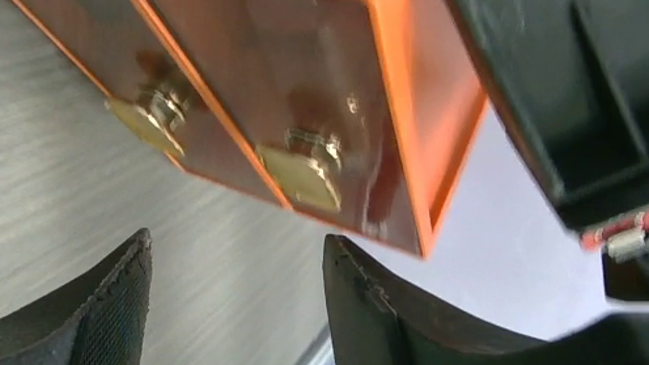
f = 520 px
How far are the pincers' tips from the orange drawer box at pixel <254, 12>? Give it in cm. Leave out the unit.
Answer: 6.4
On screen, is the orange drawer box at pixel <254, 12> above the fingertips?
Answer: yes
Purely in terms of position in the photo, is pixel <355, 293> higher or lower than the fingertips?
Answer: lower
